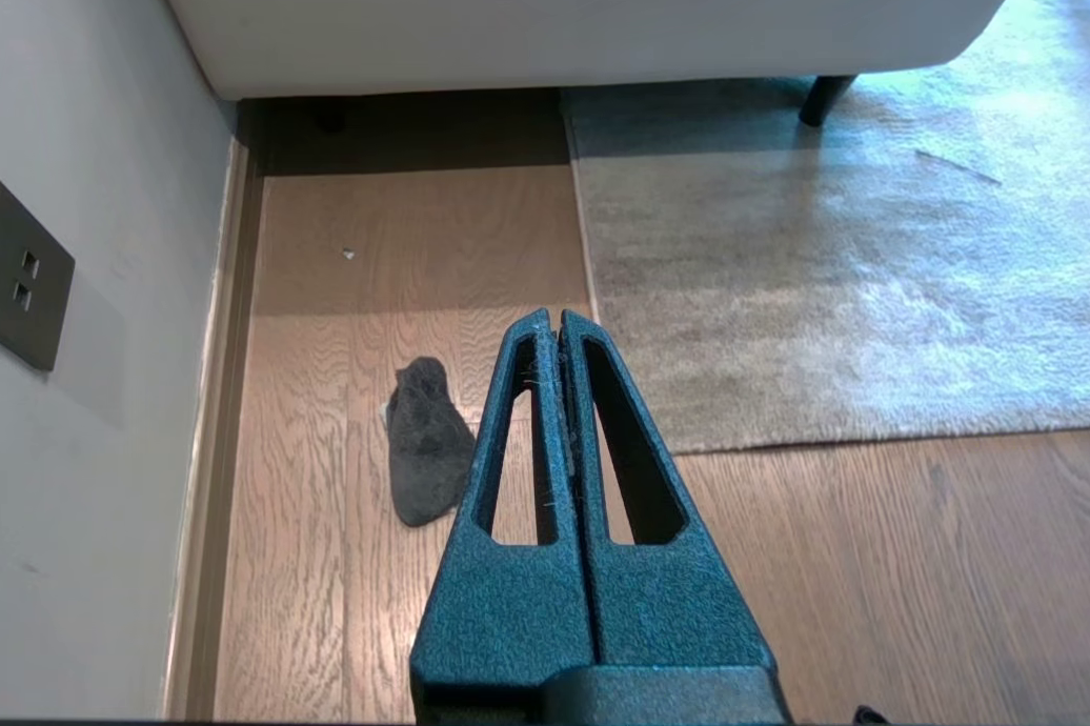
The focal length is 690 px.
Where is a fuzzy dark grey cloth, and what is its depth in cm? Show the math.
Location: (432, 443)
Opposite edges: (426, 356), (435, 517)
Size in the image = sqrt((435 - 426)^2 + (517 - 356)^2) = 161 px
Real size ≈ 16.0 cm
Distance from the camera = focal length * real size / size in the image = 690 * 16.0 / 161 = 68.6 cm
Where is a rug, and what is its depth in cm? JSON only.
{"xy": [881, 278], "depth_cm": 81.3}
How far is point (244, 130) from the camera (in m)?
0.822
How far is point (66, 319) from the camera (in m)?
0.451
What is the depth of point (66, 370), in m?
0.448
